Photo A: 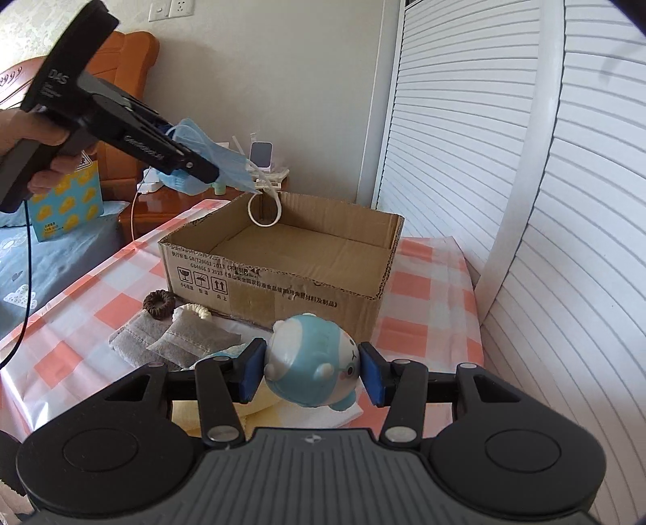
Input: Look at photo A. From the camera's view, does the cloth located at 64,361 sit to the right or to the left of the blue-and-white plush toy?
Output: left
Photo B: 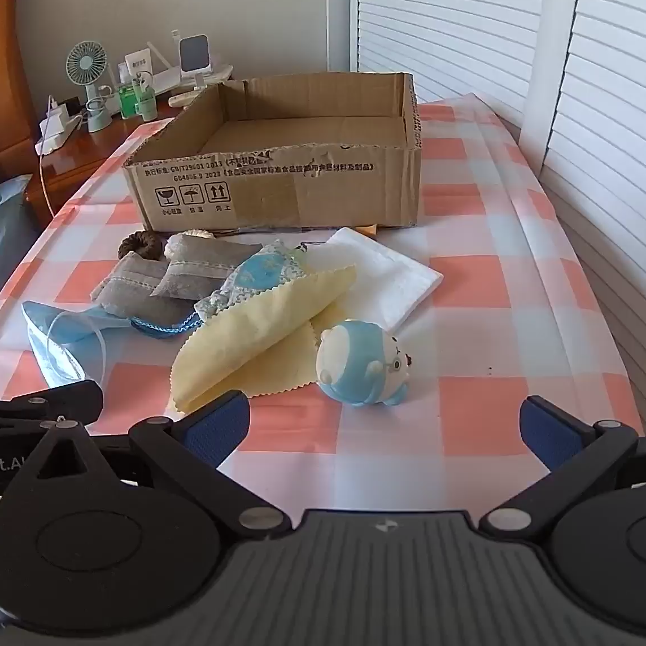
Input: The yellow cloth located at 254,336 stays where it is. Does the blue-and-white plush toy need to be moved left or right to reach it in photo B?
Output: left
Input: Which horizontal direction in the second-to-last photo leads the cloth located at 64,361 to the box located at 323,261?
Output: right
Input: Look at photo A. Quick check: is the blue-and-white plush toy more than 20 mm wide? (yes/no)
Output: yes
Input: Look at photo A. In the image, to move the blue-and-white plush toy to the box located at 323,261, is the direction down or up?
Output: up
